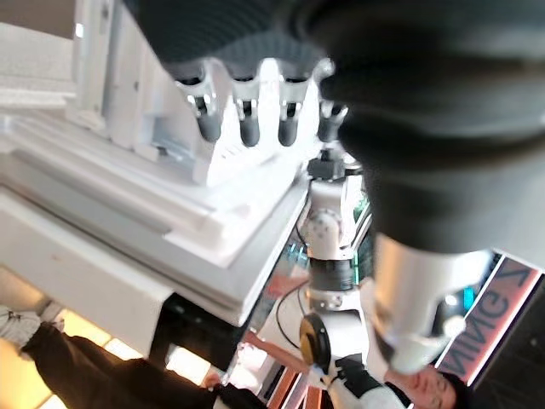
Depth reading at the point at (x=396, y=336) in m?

Roughly 0.097 meters.

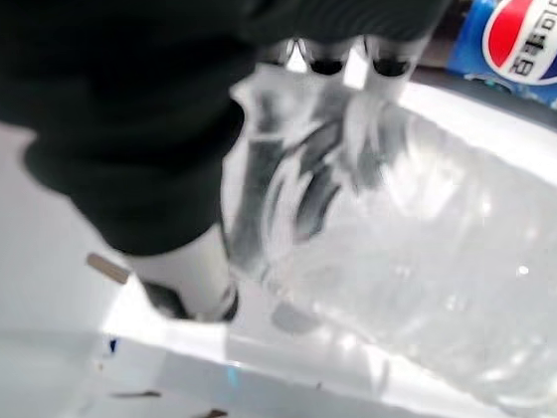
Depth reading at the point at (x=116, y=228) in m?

Roughly 0.067 meters.

